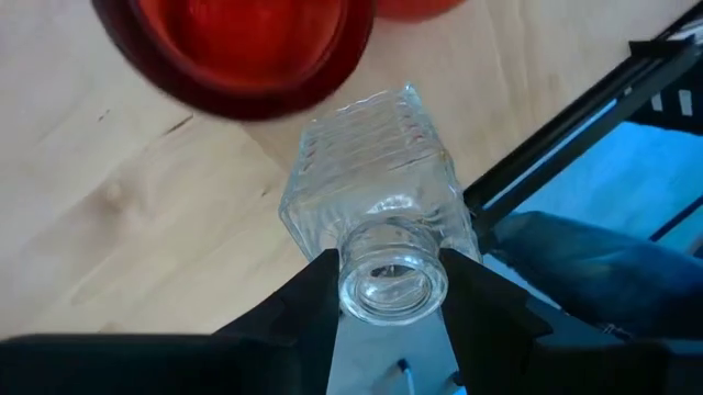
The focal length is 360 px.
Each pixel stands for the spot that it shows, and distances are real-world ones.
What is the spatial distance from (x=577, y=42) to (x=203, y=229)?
304mm

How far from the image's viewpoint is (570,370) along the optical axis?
0.161 ft

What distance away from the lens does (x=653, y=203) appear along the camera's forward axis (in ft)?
5.955

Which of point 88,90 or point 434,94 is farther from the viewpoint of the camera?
point 88,90

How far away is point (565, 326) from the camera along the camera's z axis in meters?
0.061

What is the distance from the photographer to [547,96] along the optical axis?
7.54 inches

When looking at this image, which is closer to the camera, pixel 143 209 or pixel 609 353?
pixel 609 353

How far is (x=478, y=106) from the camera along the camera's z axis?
0.183 meters

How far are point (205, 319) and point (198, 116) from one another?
20.5 cm

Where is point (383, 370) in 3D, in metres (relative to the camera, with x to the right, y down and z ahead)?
(0.126, 0.734, 1.530)

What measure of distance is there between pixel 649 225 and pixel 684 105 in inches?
69.12

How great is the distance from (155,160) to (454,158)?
0.231m

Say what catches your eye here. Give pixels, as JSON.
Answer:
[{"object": "clear ribbed vase", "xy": [378, 192]}]

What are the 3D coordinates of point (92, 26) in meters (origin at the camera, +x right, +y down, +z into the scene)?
(-0.178, -0.118, 0.239)

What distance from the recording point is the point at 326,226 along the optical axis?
0.121 m

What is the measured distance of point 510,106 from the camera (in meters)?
0.188

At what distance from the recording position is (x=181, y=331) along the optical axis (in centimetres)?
35.5

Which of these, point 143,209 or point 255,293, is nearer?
point 143,209
